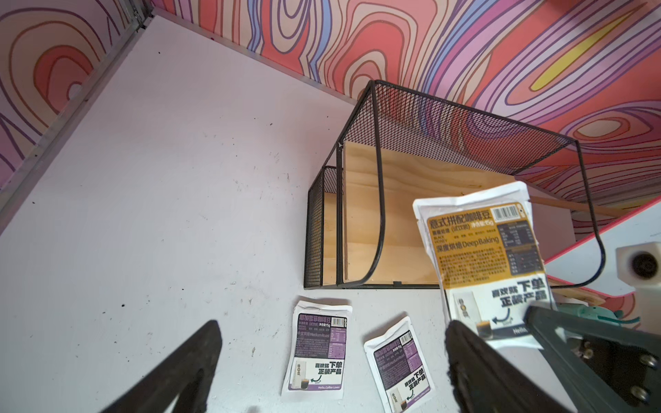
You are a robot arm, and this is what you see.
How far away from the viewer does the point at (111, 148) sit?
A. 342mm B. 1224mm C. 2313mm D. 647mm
A.
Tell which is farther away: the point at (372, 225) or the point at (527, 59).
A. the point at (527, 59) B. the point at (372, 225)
A.
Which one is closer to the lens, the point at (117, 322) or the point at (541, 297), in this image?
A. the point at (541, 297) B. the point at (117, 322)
A.
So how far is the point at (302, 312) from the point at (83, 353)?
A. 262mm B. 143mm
A.
